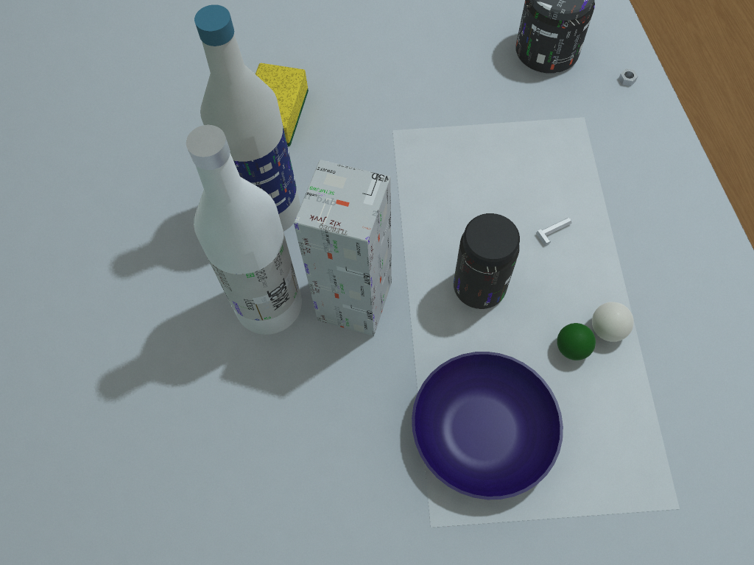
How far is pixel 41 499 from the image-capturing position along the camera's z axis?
2.385ft

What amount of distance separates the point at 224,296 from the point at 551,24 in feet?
1.676

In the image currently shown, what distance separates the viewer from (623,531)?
0.701 meters

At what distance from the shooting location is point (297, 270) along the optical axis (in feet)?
2.736

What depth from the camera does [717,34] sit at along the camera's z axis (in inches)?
80.42

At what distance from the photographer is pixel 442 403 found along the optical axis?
2.468ft

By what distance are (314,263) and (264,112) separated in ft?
0.499

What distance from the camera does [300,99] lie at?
0.915 meters

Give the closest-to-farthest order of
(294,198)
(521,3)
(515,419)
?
(515,419)
(294,198)
(521,3)

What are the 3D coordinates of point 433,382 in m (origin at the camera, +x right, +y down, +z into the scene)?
(0.058, 0.103, 0.746)

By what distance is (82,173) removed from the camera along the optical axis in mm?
900

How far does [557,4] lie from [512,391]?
1.530ft

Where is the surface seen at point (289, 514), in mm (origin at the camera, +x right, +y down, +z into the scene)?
(-87, 231, 715)

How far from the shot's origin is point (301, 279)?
2.718 feet

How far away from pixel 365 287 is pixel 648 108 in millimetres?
488

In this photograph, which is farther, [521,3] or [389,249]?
[521,3]

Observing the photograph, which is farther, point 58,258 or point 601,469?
point 58,258
